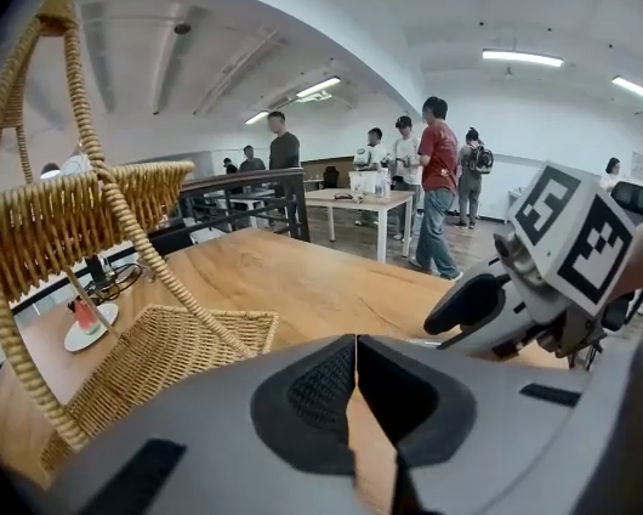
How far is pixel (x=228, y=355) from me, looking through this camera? approximately 197mm
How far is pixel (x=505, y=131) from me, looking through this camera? approximately 2023mm
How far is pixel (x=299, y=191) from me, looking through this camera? approximately 1316mm
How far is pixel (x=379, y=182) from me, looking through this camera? approximately 1391mm
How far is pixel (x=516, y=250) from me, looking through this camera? approximately 98mm
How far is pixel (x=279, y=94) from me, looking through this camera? approximately 3917mm
